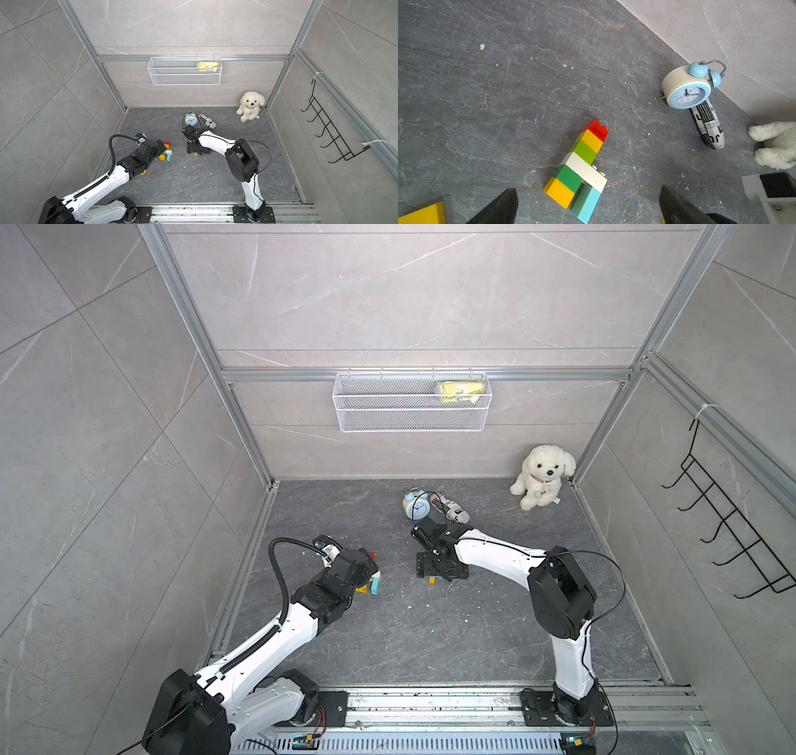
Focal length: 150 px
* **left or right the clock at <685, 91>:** right
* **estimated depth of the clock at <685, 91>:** 31.8 cm
